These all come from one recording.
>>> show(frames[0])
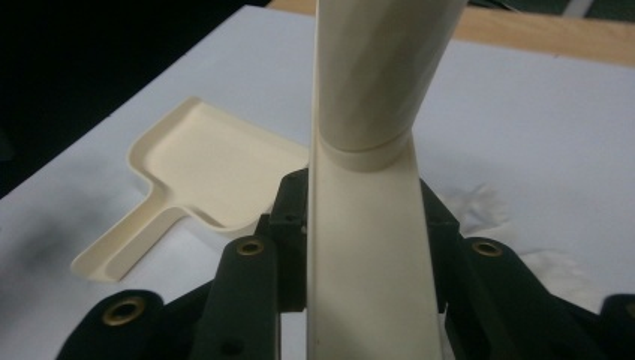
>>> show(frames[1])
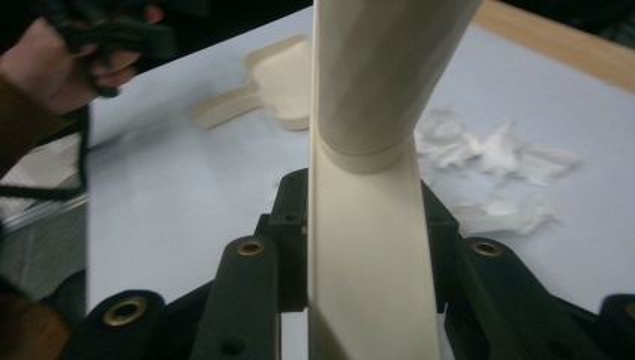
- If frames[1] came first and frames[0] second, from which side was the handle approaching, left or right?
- Right.
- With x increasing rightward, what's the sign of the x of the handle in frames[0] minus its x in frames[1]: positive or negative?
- Negative.
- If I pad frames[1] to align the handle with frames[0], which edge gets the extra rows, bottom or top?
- Top.
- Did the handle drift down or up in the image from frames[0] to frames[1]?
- Up.
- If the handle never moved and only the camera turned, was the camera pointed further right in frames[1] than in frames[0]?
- No.
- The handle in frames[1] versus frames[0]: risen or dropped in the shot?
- Risen.
